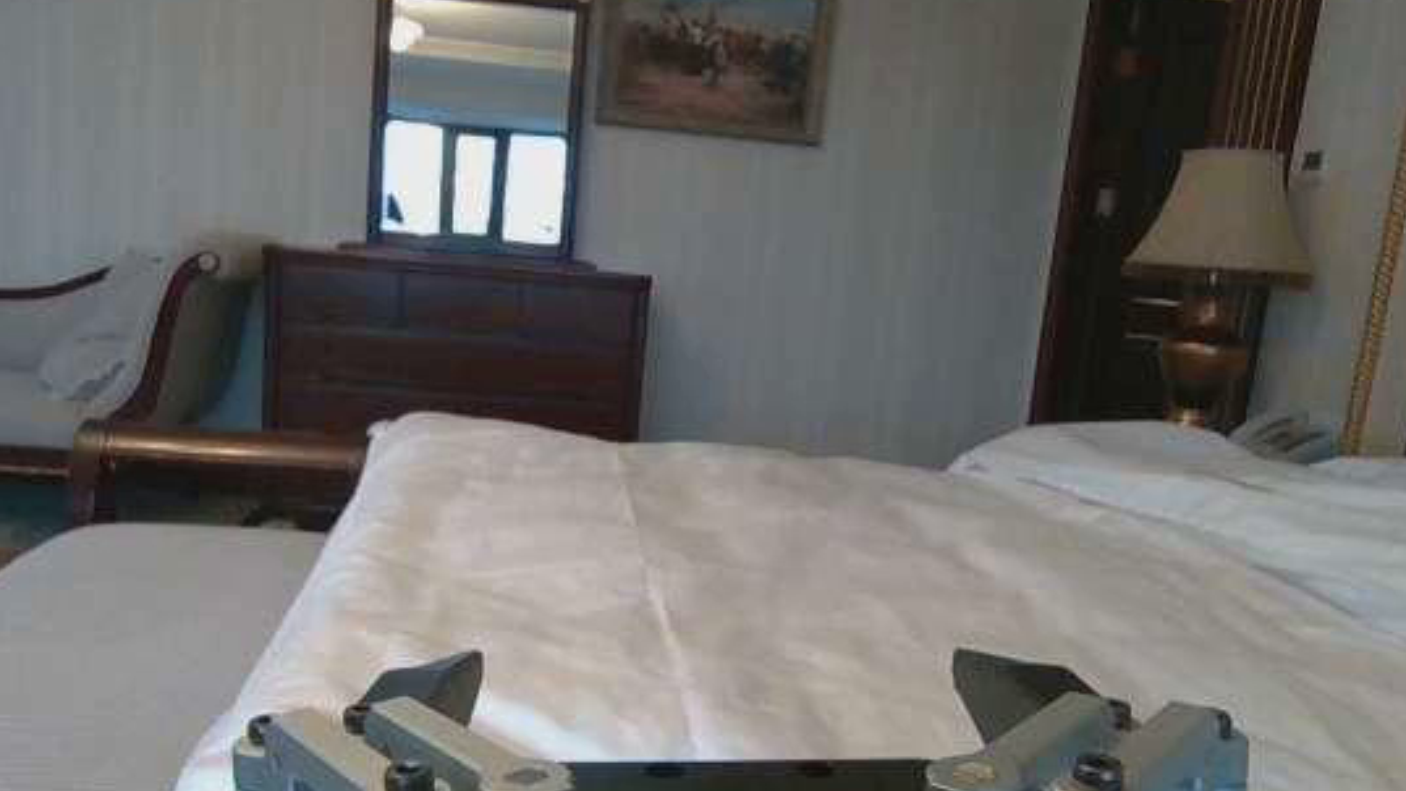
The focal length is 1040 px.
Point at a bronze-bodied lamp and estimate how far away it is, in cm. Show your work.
Position in the image: (1226, 237)
Edges: (1162, 369), (1281, 156)
Span in the image = sqrt((1281 - 1162)^2 + (369 - 156)^2) = 244 px
True span: about 57.1 cm
Depth = focal length * true span / span in the image = 1040 * 57.1 / 244 = 243.4 cm
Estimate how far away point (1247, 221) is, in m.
2.438
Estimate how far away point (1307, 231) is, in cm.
261.0
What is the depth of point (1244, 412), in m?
2.786
